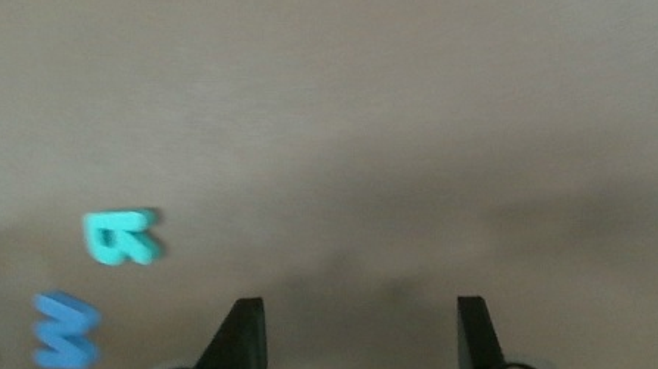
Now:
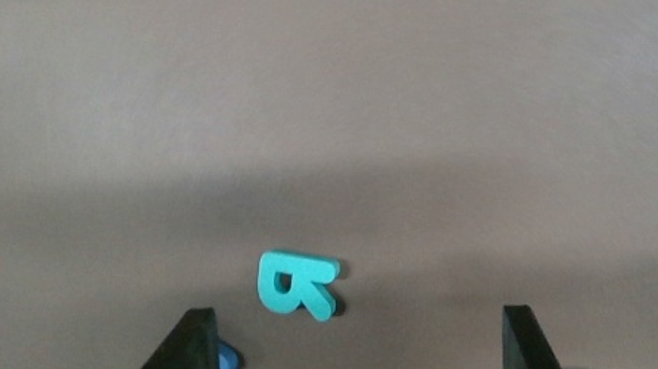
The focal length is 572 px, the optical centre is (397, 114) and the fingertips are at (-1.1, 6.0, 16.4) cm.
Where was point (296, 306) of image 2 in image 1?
[123, 256]
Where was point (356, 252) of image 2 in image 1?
[168, 200]
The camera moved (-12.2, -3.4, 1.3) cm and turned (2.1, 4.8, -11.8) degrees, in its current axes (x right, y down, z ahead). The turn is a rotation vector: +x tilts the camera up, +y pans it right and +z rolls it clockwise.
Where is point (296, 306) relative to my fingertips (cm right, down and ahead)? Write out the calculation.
Match in image 1: (123, 256)
Lens distortion: small
With the camera's turn undone = (123, 256) rotated by (-2.1, -4.8, 11.8) degrees = (32, 218)
Parallax in x = 32 - 296 = -264 px
Pixels from centre = 32 - 397 = -365 px
Depth = (focal length * move right - pixels from centre * move ahead) / parallax = (572 * (-12.2) - (-365) * 1.3) / (-264) = (-6978.4 - (-474.5)) / (-264) = -6503.9 / (-264) = 24.6 cm
Right of the camera = (x - centre x) * depth / focal length = (296 - 397) * 24.6 / 572 = -4.3 cm
Down from the camera = (y - centre y) * depth / focal length = (306 - 114) * 24.6 / 572 = 8.3 cm
Offset = (right, down, depth) - fingertips = (-4.3, 8.3, 24.6) - (-1.1, 6.0, 16.4) = (-3.2, 2.3, 8.2) cm
Between the fingers? no
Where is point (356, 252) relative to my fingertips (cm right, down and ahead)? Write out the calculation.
Match in image 1: (168, 200)
Lens distortion: small
With the camera's turn undone = (168, 200) rotated by (-2.1, -4.8, 11.8) degrees = (94, 169)
Parallax in x = 94 - 356 = -262 px
Pixels from centre = 94 - 397 = -303 px
Depth = (focal length * move right - pixels from centre * move ahead) / parallax = (572 * (-12.2) - (-303) * 1.3) / (-262) = (-6978.4 - (-393.9)) / (-262) = -6584.5 / (-262) = 25.1 cm
Right of the camera = (x - centre x) * depth / focal length = (356 - 397) * 25.1 / 572 = -1.8 cm
Down from the camera = (y - centre y) * depth / focal length = (252 - 114) * 25.1 / 572 = 6.1 cm
Offset = (right, down, depth) - fingertips = (-1.8, 6.1, 25.1) - (-1.1, 6.0, 16.4) = (-0.7, 0.1, 8.7) cm
Between the fingers? no
